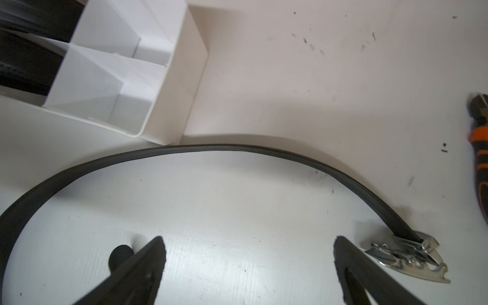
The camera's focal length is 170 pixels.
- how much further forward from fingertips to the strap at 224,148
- 157 millimetres
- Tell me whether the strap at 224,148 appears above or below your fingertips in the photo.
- Above
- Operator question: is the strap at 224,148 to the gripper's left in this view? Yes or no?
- Yes
